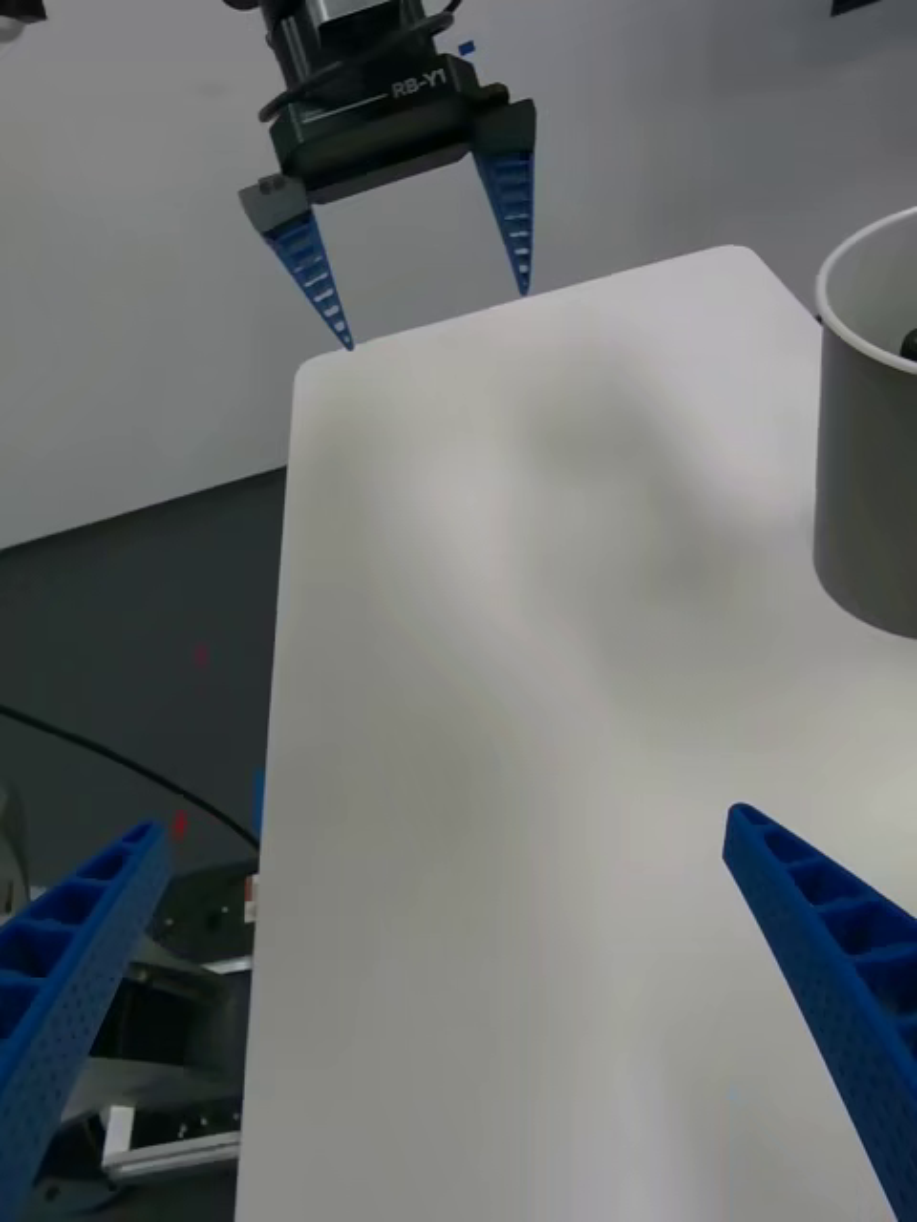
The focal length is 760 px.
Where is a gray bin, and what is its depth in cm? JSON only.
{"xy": [870, 461], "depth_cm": 45.0}
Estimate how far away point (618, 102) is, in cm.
155.6
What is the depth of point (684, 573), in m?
0.626
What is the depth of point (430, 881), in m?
0.497
